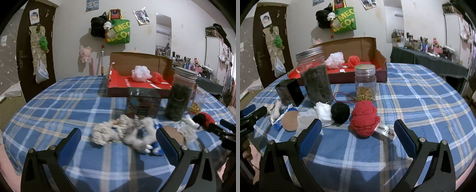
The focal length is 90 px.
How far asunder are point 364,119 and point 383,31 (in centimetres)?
138.9

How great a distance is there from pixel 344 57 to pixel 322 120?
0.414 metres

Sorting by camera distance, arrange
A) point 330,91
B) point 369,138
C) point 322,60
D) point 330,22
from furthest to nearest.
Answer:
point 330,22 → point 330,91 → point 322,60 → point 369,138

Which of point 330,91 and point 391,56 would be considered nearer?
point 330,91

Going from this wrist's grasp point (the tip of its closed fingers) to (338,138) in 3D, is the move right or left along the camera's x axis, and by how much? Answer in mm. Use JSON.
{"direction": "left", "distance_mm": 30}

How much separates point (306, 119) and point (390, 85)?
0.229m

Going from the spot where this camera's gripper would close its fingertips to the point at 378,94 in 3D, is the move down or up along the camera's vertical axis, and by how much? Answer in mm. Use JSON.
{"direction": "up", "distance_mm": 36}

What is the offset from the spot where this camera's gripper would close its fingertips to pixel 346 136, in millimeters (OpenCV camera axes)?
(-18, 29, 2)

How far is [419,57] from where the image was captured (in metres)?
0.617

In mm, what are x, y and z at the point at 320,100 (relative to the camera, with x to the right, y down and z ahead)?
(-77, 13, 181)

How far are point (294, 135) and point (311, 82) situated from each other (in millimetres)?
108

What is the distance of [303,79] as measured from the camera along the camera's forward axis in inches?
6.13

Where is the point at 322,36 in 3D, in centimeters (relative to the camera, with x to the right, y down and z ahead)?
(-55.6, -90.2, 115.0)

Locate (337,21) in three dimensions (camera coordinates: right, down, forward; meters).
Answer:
(-0.257, -0.929, 0.876)

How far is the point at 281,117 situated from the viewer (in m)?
0.149

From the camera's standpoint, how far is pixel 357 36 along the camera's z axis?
3.757ft

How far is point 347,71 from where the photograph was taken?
1.205ft

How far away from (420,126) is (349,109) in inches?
5.11

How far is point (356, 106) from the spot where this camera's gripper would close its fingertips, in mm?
28

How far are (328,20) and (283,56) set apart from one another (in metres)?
1.017

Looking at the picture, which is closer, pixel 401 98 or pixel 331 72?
pixel 401 98

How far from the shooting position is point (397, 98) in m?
0.197

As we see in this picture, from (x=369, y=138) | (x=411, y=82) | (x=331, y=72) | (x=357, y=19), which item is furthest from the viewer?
(x=357, y=19)

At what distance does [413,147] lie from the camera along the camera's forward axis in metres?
0.056

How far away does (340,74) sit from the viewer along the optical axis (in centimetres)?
25.4

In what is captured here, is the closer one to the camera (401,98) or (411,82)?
(401,98)

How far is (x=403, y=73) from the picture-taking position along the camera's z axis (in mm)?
324
